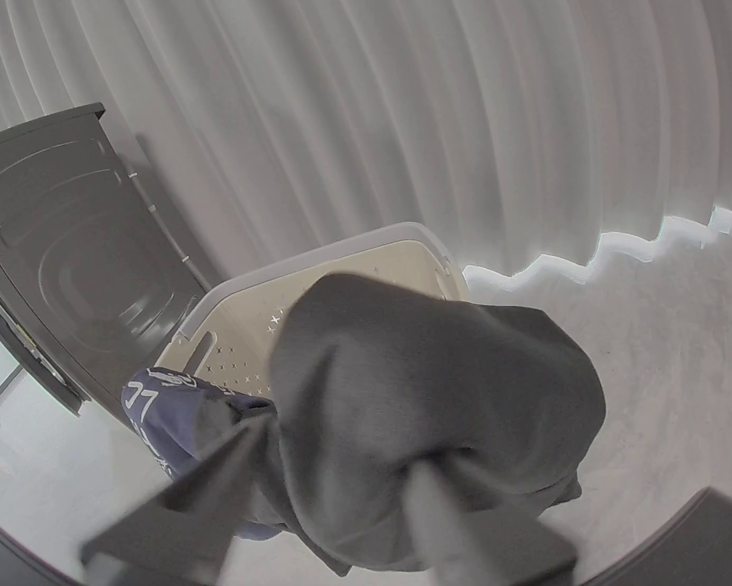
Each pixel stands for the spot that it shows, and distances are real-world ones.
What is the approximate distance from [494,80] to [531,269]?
1.559 ft

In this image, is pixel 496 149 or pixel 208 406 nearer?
pixel 208 406

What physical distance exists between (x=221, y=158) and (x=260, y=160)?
99 millimetres

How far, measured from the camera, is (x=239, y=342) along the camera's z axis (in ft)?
1.506

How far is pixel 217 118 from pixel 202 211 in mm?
283

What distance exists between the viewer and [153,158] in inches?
22.36

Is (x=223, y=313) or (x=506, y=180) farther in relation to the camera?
(x=506, y=180)

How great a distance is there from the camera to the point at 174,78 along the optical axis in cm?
43.0

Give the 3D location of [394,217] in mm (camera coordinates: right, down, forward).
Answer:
(72, -184, 664)

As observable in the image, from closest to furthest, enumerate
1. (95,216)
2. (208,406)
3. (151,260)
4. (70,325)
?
(208,406) → (70,325) → (95,216) → (151,260)

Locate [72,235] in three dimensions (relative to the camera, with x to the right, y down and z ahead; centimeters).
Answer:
(-55.3, -10.3, 33.7)

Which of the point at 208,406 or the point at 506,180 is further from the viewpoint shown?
the point at 506,180

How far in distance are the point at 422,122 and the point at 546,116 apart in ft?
0.911

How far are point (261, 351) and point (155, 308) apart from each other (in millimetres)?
284

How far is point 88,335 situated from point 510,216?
927mm

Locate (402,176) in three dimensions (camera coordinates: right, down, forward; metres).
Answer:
(0.086, -0.257, 0.582)

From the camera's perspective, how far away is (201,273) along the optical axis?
25.99 inches

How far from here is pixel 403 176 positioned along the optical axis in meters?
0.584

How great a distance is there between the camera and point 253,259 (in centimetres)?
82.7

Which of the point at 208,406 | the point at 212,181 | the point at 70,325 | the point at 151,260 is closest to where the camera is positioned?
the point at 208,406

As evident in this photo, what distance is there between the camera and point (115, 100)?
450 mm

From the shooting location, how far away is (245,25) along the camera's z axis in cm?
38.7

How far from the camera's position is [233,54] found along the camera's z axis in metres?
0.475
